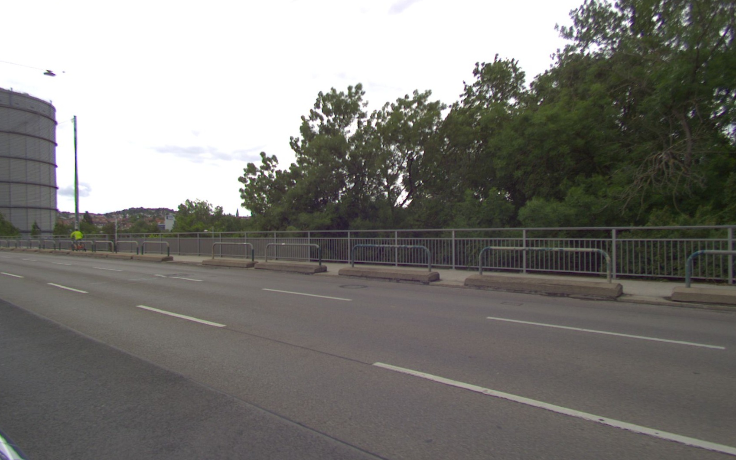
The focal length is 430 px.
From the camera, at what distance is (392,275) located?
12.3 meters

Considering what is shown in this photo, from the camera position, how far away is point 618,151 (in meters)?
15.7

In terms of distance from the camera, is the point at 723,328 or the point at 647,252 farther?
the point at 647,252

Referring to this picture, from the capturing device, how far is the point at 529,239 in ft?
42.2

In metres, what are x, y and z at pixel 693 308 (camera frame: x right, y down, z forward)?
(5.84, 1.37, 8.12)

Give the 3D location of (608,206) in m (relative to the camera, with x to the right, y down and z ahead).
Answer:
(7.27, -0.69, 13.55)

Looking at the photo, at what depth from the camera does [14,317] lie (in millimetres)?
7544

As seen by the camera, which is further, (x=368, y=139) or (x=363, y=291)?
(x=368, y=139)

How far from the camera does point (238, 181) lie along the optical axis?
22780 millimetres

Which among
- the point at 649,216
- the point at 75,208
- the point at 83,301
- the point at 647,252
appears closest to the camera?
the point at 83,301

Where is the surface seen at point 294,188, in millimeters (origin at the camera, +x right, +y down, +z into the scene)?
(-3876, -2107, 22456)

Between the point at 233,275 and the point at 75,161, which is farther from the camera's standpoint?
the point at 75,161

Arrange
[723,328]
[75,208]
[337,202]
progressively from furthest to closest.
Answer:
[75,208]
[337,202]
[723,328]

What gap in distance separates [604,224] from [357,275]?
812 centimetres

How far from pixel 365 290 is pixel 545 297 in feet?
13.3

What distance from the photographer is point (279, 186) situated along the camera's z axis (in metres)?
22.5

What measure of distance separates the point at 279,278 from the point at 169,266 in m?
8.42

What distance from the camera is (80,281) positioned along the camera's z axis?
1322cm

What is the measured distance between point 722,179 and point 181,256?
2516 cm

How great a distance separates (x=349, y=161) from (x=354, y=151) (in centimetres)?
50

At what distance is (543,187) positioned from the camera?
1833 cm

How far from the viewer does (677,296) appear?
8.38 metres

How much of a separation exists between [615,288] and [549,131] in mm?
7929
